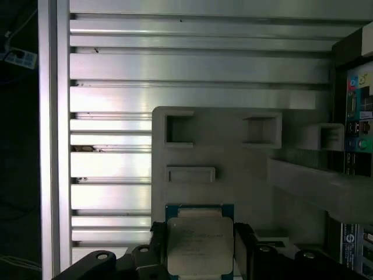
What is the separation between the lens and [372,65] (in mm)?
234

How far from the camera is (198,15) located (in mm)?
277

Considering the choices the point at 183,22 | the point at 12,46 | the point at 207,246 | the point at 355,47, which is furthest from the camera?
the point at 12,46

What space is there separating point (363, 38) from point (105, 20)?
28.1 cm

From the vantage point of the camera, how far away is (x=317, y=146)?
243 millimetres

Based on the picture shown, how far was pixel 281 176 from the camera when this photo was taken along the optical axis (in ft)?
0.81

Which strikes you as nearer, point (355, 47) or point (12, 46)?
point (355, 47)

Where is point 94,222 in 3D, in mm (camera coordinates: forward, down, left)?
(285, 100, 114)

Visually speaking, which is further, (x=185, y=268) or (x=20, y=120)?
(x=20, y=120)

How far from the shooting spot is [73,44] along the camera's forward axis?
274mm

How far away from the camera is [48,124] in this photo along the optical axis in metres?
0.28

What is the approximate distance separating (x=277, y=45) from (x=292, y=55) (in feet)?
0.07

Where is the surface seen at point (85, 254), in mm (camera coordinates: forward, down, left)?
(282, 138, 125)

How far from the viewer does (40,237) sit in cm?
108.0

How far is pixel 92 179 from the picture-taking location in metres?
0.28

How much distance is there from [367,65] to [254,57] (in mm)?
116

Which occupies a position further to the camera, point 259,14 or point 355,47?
point 259,14

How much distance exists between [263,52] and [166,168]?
0.18m

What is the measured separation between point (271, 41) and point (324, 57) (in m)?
0.07

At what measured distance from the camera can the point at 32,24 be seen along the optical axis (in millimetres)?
1033

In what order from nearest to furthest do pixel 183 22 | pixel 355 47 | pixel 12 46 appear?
pixel 355 47 → pixel 183 22 → pixel 12 46

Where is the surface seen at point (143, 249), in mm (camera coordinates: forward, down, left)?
(110, 51, 21)

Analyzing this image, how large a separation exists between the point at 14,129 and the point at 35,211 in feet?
1.28
